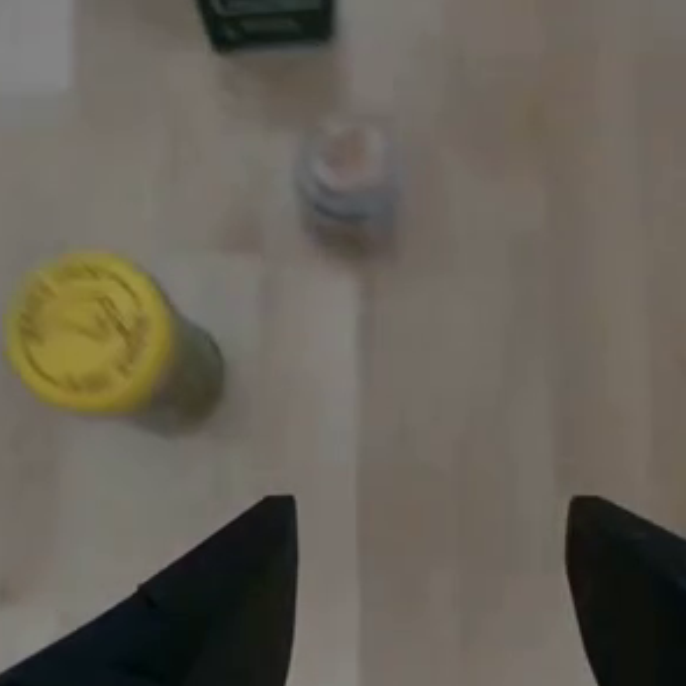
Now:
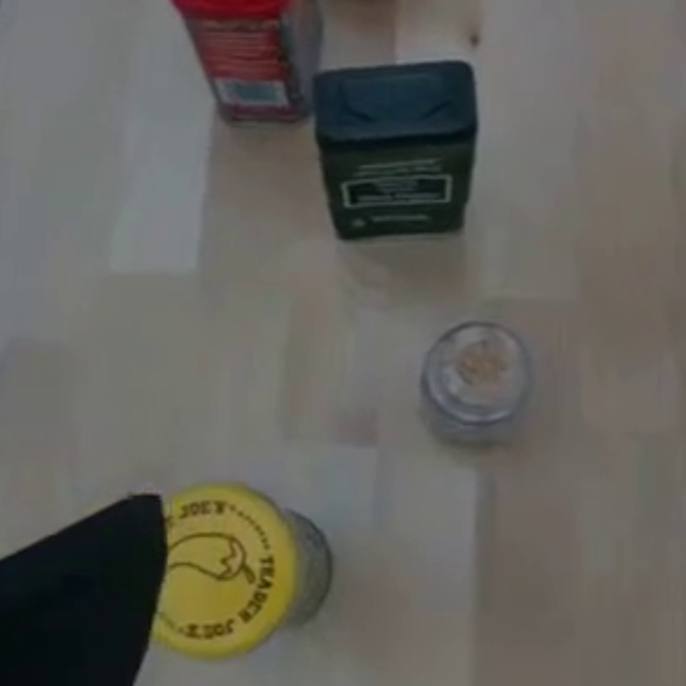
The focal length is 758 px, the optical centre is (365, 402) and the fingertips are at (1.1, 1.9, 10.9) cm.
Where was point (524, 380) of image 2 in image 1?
[387, 164]
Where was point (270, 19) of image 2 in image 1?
out of view
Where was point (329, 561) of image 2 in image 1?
[220, 368]
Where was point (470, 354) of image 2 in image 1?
[338, 144]
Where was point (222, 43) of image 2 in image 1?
out of view
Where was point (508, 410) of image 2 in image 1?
[378, 205]
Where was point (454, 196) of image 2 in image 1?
[322, 0]
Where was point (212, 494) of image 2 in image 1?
[88, 261]
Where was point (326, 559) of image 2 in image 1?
[218, 365]
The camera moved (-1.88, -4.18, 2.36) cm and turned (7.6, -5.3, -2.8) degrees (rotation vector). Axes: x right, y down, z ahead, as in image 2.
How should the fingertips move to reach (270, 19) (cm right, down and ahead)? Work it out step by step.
Match in image 1: out of view, so can't triangulate
Estimated depth: about 29.0 cm
Right of the camera: about -3.6 cm
Down from the camera: about -14.8 cm
From the fingertips = (right, down, depth) - fingertips = (-3.6, -14.8, 29.0) - (1.1, 1.9, 10.9) = (-4.7, -16.7, 18.1) cm
Would closing now pinch that exact spot? no
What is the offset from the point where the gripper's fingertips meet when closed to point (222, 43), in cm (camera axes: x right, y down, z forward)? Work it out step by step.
Match in image 1: out of view, so can't triangulate
Estimated depth: about 30.4 cm
Right of the camera = (x - centre x) * depth / focal length = (222 - 365) * 30.4 / 758 = -5.7 cm
Down from the camera = (y - centre y) * depth / focal length = (43 - 402) * 30.4 / 758 = -14.4 cm
From the fingertips = (right, down, depth) - fingertips = (-5.7, -14.4, 30.4) - (1.1, 1.9, 10.9) = (-6.8, -16.3, 19.5) cm
Would closing now pinch that exact spot? no
